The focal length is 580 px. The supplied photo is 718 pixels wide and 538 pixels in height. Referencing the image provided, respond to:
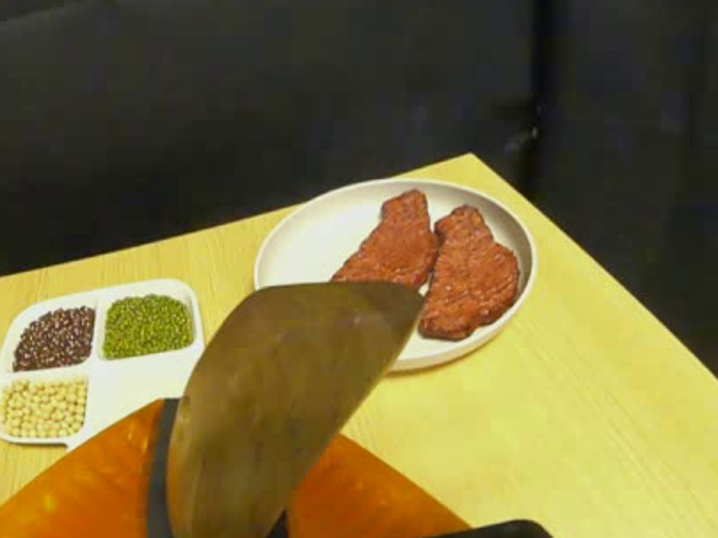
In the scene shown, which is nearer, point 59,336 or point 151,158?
point 59,336

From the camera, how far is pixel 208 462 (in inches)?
3.67

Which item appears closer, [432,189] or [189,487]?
[189,487]

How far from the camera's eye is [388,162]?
74.2 cm

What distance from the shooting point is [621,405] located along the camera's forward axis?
1.077ft

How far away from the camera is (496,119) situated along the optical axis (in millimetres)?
788

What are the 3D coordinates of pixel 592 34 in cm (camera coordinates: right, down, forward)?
(33.9, -32.8, 66.9)

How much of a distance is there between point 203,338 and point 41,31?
37.3cm

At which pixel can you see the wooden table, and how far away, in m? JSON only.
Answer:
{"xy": [615, 453], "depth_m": 0.304}

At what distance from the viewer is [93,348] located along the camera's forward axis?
15.08 inches

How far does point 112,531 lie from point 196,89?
1.839 ft

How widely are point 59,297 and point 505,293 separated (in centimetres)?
36.4

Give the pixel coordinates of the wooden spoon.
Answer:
[281, 386]

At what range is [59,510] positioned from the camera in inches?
3.46

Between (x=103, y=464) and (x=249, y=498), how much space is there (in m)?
0.038

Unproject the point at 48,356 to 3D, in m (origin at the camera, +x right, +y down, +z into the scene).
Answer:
(-0.225, 0.085, 0.380)

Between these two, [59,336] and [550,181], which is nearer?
[59,336]

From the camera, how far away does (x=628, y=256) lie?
0.833m

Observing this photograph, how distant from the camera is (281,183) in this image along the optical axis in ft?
2.245
